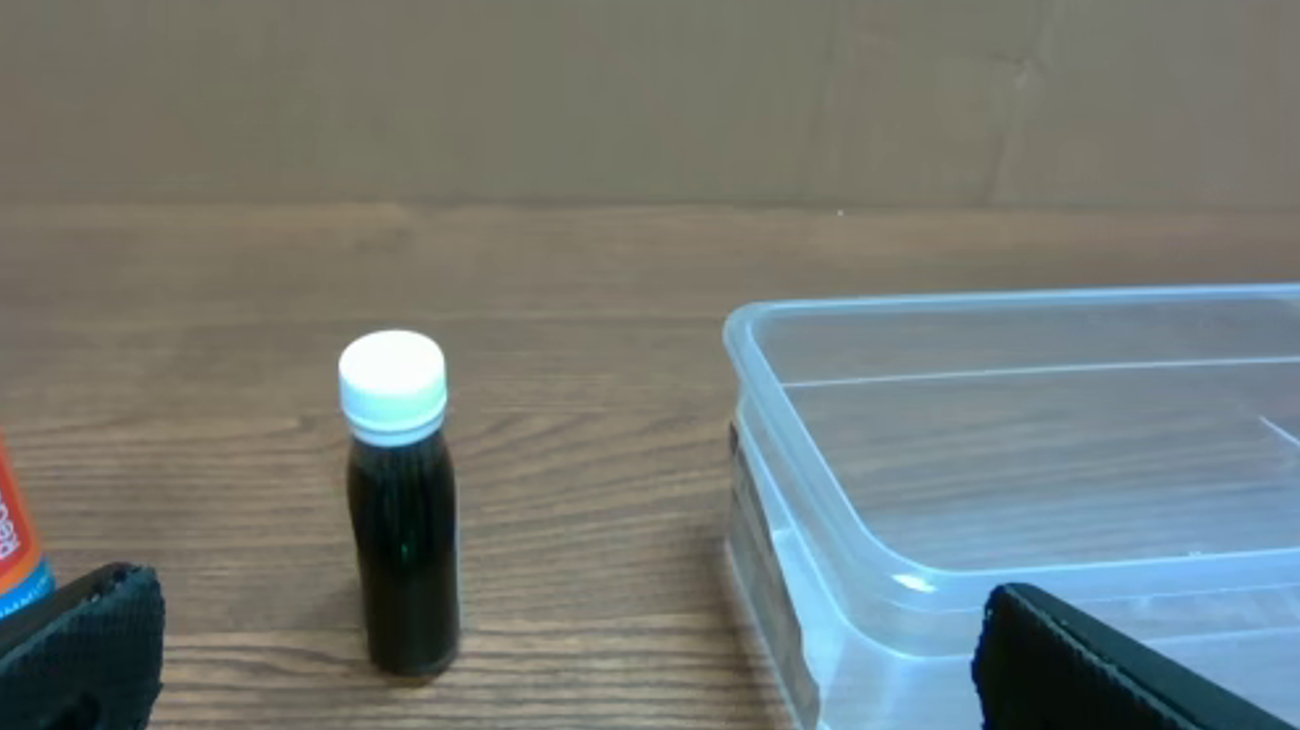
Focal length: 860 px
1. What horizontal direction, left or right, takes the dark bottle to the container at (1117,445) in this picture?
Right.
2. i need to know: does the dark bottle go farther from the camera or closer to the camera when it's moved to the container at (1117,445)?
Farther.
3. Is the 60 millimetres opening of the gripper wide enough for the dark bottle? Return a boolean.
True
